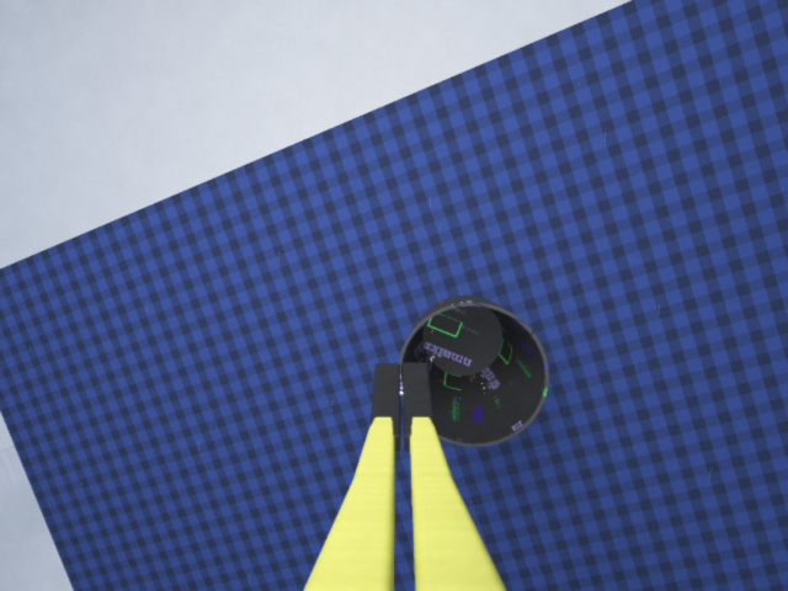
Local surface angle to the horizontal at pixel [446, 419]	89 degrees
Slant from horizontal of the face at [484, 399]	86 degrees
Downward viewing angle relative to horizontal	81 degrees
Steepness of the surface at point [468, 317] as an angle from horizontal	0 degrees
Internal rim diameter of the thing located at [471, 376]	3.4 in
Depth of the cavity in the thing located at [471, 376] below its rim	4.4 in
